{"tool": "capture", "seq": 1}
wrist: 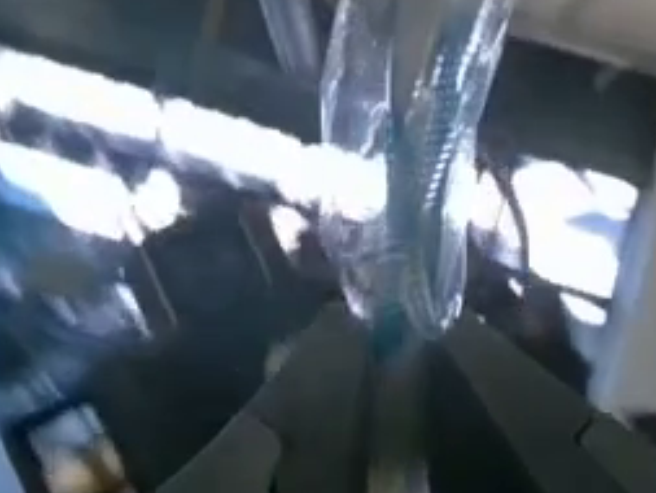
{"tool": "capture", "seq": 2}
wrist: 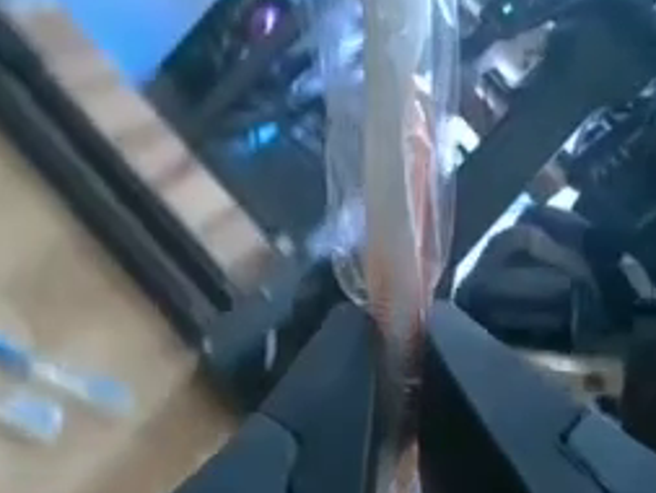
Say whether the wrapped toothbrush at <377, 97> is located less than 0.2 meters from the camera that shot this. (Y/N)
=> Y.
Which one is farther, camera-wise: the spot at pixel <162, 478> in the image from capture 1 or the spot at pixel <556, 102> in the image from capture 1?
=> spot at pixel <556, 102> in the image from capture 1
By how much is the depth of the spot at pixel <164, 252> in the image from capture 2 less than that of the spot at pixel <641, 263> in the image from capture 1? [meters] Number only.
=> 3.75
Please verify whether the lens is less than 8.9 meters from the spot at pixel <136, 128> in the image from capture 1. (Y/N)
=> Y.
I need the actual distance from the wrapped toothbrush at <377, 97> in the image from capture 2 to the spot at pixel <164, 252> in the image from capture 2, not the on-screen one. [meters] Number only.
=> 0.59
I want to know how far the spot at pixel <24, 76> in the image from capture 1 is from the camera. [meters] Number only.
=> 4.32
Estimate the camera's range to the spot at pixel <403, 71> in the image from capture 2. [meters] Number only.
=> 0.10
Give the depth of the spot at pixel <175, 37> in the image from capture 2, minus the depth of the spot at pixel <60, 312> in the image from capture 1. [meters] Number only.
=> -1.40
